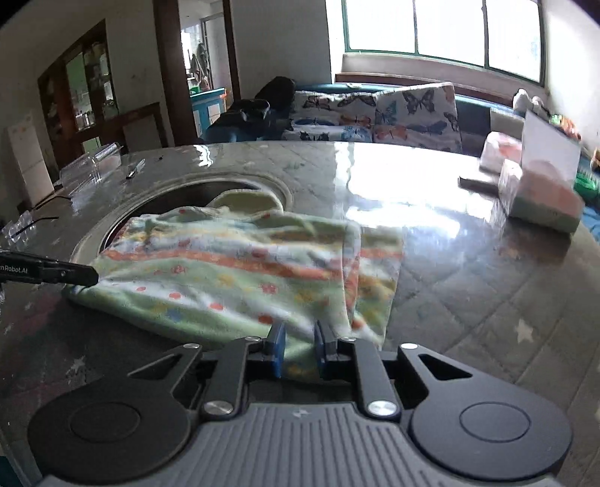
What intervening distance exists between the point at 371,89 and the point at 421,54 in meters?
1.054

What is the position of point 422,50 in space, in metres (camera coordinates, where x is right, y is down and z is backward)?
(1.167, -1.999, -1.911)

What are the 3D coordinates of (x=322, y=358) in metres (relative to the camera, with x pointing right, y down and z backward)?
(0.009, 0.040, -0.106)

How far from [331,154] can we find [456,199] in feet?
0.818

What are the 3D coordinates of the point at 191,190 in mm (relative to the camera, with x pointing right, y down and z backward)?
(-177, -113, -421)

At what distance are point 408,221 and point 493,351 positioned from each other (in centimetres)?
17.7

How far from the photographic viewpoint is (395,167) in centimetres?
42.7

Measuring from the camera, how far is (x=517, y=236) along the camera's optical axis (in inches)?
10.17

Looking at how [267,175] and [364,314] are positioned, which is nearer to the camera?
[364,314]

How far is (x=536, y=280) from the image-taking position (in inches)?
7.96

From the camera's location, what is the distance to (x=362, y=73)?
197.7 cm

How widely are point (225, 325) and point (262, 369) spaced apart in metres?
0.090

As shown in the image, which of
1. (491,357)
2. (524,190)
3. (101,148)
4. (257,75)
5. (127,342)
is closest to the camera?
(491,357)

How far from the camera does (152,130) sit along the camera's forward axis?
2.441 metres

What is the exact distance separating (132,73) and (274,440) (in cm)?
338.6

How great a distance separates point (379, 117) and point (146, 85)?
235.9 cm

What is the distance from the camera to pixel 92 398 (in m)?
0.049

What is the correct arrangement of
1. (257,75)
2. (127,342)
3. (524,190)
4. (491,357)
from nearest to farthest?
(491,357)
(127,342)
(524,190)
(257,75)

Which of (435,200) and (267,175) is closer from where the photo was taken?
(435,200)

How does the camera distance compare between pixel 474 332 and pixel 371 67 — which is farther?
pixel 371 67

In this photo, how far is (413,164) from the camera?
17.16 inches

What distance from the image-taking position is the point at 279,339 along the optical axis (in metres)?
0.117

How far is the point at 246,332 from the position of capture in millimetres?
168
